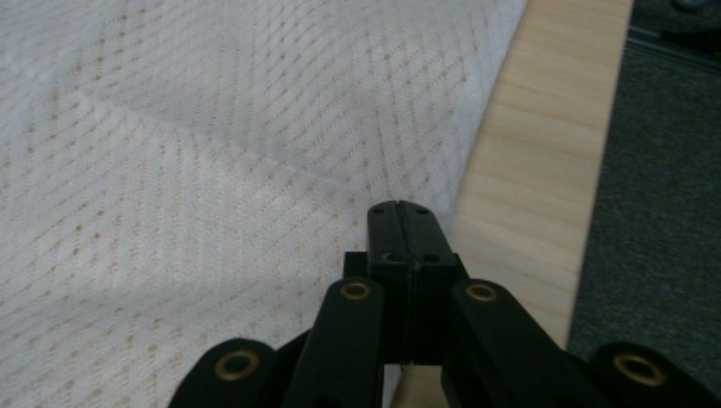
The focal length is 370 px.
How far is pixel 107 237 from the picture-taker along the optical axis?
14.0cm

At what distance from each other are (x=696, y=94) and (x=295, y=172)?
55.95 inches

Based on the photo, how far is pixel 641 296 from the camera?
0.91m

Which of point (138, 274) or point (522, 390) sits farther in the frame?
point (138, 274)

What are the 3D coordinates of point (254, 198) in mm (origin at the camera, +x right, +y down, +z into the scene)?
(-41, -2, 143)

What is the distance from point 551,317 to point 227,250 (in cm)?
11.7

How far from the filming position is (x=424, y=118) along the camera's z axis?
0.501 feet

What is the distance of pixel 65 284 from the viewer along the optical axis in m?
0.14

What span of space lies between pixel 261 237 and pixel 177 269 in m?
0.03

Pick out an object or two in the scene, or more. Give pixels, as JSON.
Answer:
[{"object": "mesh", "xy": [211, 145]}]

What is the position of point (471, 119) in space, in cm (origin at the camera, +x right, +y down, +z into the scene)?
(4.6, -3.4, 15.0)

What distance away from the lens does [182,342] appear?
0.13 metres

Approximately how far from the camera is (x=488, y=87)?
15.5 cm

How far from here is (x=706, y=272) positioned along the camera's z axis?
916 millimetres

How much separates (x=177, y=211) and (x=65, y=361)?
61 mm

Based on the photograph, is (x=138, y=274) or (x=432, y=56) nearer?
(x=138, y=274)

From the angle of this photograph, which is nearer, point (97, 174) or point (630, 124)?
point (97, 174)

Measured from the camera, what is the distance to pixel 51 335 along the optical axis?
0.423 feet
